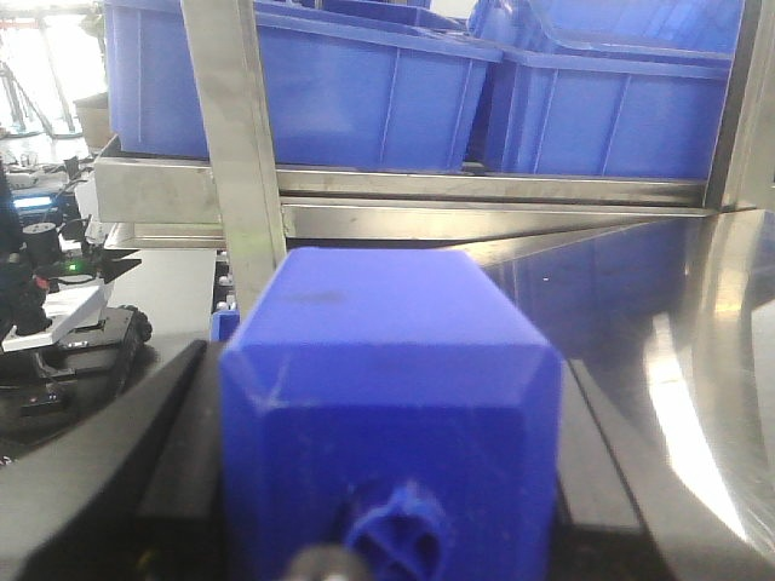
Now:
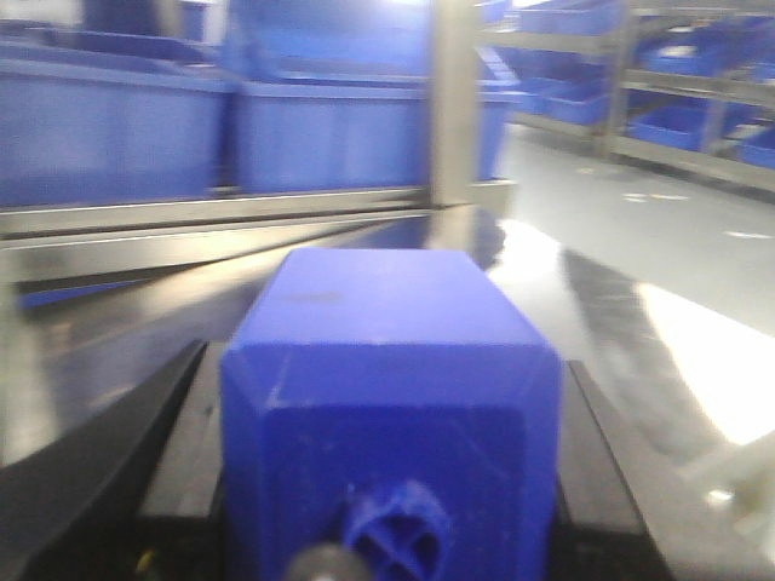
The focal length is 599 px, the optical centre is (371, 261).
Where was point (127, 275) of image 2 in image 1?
[378, 246]
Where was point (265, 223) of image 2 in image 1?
[519, 206]
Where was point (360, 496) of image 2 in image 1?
moved
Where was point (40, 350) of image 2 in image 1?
hidden
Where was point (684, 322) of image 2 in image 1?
out of view
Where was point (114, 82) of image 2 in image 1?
[389, 44]
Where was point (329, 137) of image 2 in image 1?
[602, 116]
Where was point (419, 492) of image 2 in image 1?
moved
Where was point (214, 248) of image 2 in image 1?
[465, 228]
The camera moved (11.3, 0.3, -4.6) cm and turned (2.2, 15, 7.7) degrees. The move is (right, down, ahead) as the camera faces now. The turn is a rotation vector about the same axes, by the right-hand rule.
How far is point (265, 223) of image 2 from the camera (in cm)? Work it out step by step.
Same point in image 1: (519, 206)
Lens distortion: small
With the camera's turn undone = (519, 206) rotated by (-2.2, -15, -7.7) degrees = (353, 222)
Shift in x = 353 − 265 = 88 px
Pixels from centre = 353 − 371 = -18 px
Depth = (focal length × move right − pixels from centre × move ahead) ÷ shift = (599 × 11.3 − (-18) × (-4.6)) ÷ 88 = (6768.7 − 82.8) ÷ 88 = 6685.9 ÷ 88 = 76.0 cm
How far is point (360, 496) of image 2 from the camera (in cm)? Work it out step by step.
Same point in image 1: it moved, so can't triangulate
Depth by eye ≈ 7.3 cm
